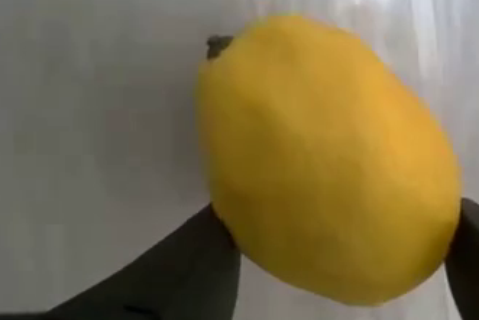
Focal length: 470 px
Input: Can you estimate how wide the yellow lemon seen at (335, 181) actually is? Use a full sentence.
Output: A gripper closing on the yellow lemon seen at (335, 181) needs an opening of about 6 centimetres.
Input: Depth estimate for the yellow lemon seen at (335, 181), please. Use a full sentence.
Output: In this image, the depth of the yellow lemon seen at (335, 181) is roughly 8 centimetres.
